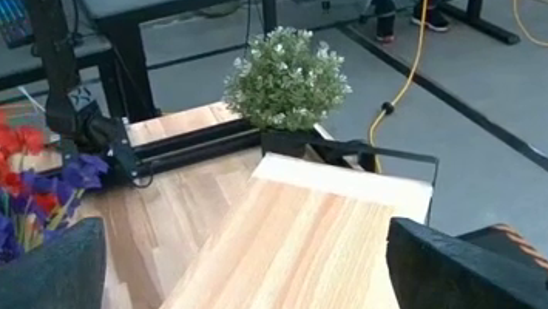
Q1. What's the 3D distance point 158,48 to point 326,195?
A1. About 288 cm.

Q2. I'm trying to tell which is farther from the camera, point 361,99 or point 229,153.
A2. Point 361,99 is more distant.

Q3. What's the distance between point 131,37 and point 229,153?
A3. It comes to 50 cm.

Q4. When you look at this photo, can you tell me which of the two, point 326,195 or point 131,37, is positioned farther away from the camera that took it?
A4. Point 131,37 is further.

